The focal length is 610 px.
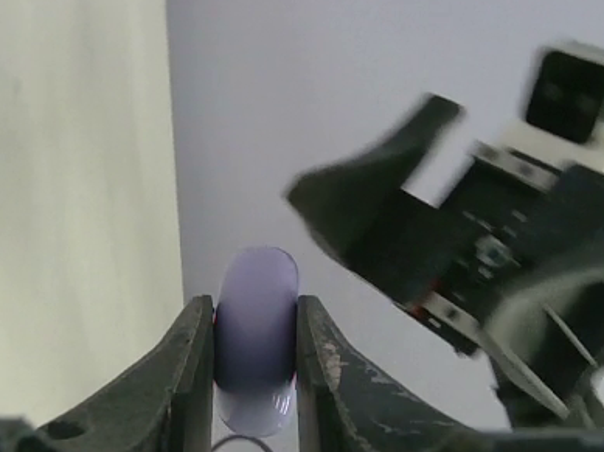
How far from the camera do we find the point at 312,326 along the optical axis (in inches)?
4.67

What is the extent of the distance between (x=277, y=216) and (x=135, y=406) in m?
0.691

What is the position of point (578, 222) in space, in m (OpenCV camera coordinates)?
(0.120, -0.001, 0.271)

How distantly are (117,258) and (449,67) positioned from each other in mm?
456

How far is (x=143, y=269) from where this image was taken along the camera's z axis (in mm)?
565

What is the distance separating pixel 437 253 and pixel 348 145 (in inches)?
18.54

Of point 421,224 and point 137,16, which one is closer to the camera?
point 421,224

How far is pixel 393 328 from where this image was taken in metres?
0.801

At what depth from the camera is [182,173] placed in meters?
0.758

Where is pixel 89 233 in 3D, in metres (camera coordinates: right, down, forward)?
(-0.152, 0.006, 0.423)

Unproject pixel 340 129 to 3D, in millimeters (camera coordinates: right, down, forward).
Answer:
(46, -117, 744)

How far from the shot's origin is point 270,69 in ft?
2.384

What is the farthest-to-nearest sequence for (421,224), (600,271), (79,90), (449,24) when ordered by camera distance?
(449,24)
(79,90)
(421,224)
(600,271)

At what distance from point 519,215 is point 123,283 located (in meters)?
0.328

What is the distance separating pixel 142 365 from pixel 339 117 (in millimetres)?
666

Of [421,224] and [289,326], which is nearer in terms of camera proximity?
[289,326]

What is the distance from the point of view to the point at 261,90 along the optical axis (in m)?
0.733

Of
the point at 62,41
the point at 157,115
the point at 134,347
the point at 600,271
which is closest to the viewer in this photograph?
the point at 600,271

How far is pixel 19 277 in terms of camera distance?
0.316 m

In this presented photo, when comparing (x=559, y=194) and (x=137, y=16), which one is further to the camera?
(x=137, y=16)

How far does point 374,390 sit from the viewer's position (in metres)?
0.089

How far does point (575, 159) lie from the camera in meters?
0.304

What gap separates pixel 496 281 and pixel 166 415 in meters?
0.231
